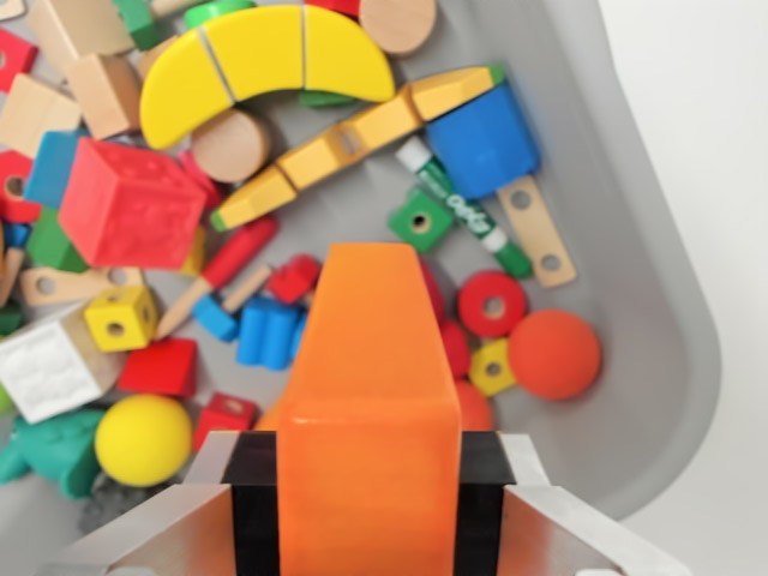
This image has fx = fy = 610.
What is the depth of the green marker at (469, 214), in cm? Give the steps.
True span ≈ 11.9 cm
Edges: (405, 144), (525, 276)
Apparent span = √((525 - 405)² + (276 - 144)²) = 178 px
Distance from the camera = focal length × true span / apparent span = 610 × 11.9 / 178 = 40.8 cm
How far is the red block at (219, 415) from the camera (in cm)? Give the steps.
True span ≈ 4.1 cm
Edges: (197, 425), (252, 403)
Apparent span = √((252 - 197)² + (425 - 403)²) = 59 px
Distance from the camera = focal length × true span / apparent span = 610 × 4.1 / 59 = 42.4 cm
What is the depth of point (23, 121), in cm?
37.3
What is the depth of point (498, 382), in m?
0.441
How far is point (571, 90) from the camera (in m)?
0.302
